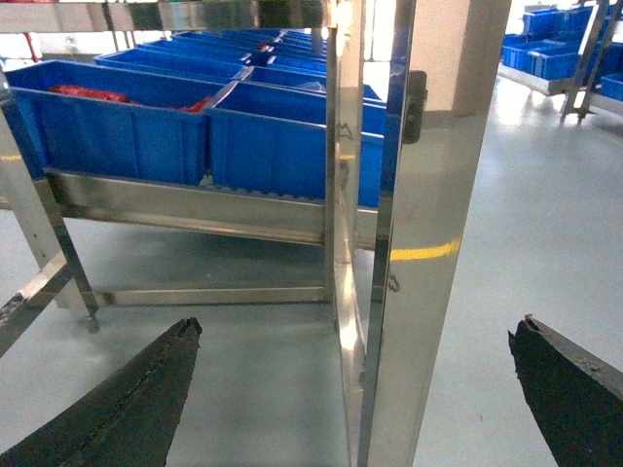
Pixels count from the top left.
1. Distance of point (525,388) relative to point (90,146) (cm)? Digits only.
94.5
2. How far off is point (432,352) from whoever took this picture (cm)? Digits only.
24.3
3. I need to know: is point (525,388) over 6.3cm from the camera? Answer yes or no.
yes
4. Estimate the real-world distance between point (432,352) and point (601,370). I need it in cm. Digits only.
17.4
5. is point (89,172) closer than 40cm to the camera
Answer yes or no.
no
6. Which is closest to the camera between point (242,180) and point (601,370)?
point (601,370)
